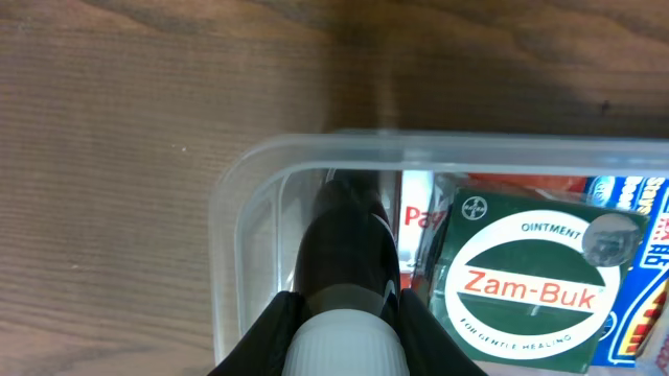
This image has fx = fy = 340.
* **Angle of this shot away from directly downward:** 17°
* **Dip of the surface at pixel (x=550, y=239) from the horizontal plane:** 7°
